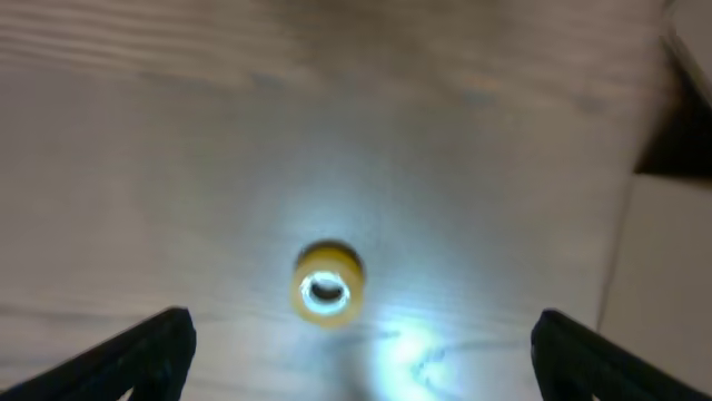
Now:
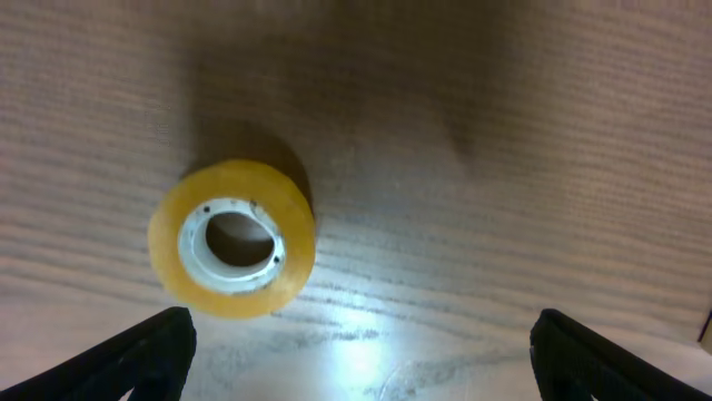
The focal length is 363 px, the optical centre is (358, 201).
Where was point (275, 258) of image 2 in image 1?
[345, 298]
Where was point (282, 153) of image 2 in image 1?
[344, 244]
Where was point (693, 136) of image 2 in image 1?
[572, 214]
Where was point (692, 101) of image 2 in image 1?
[566, 196]
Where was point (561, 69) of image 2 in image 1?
[486, 189]
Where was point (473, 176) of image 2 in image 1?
[445, 247]
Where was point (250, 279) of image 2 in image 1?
[334, 307]
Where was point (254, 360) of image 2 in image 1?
[337, 349]
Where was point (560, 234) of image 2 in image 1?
[500, 273]
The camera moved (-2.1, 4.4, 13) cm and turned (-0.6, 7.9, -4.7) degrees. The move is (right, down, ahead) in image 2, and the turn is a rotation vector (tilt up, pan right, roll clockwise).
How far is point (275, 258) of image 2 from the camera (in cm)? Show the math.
In image 1: (345, 298)
Lens distortion: small
With the camera's turn undone = (345, 298) rotated by (0.6, -7.9, 4.7) degrees = (287, 292)
Parallax in y = 292 − 258 = 34 px
Pixels from centre = 292 − 201 = 91 px
Depth = (focal length × move down − pixels from centre × move ahead) / parallax = (363 × 4.4 − 91 × 13) / 34 = (1597.2 − 1183) / 34 = 414.2 / 34 = 12.2 cm
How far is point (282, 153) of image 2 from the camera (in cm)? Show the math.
In image 1: (344, 244)
Lens distortion: small
With the camera's turn undone = (344, 244) rotated by (0.6, -7.9, 4.7) degrees = (290, 237)
Parallax in y = 237 − 153 = 84 px
Pixels from centre = 237 − 201 = 36 px
Depth = (focal length × move down − pixels from centre × move ahead) / parallax = (363 × 4.4 − 36 × 13) / 84 = (1597.2 − 468) / 84 = 1129.2 / 84 = 13.4 cm
